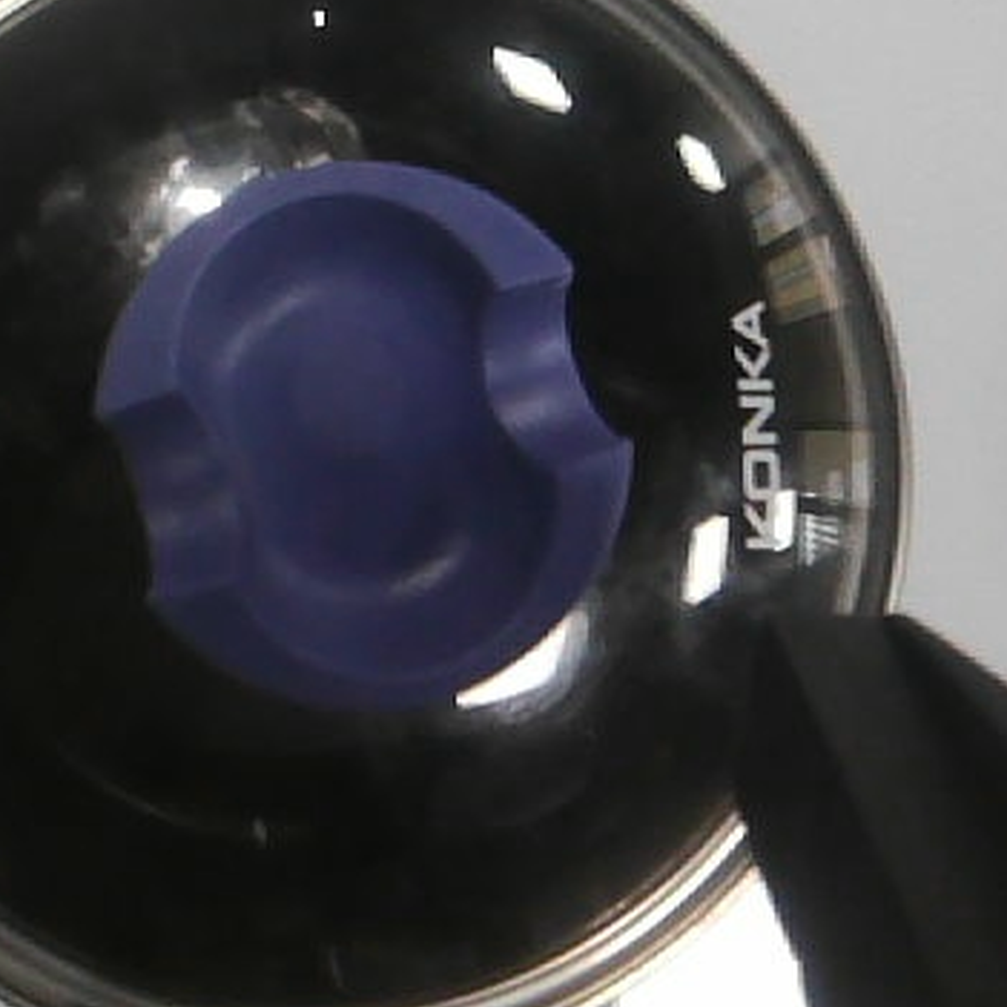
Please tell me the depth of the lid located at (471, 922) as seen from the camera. 7.8 inches or so.
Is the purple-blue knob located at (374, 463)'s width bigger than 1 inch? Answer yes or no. yes
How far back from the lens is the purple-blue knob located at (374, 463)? 6.3 inches.
